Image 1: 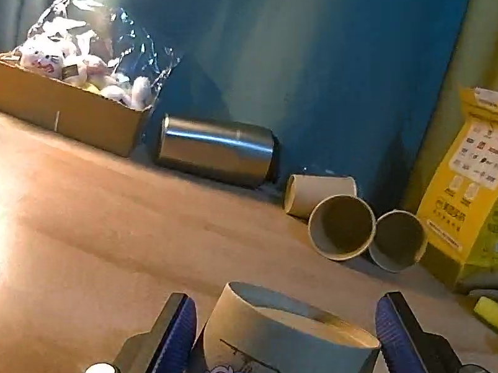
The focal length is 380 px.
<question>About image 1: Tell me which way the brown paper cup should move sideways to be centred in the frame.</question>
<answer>left</answer>
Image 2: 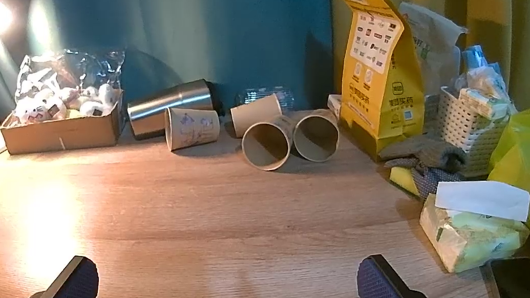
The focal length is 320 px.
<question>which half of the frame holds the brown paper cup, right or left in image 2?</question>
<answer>left</answer>
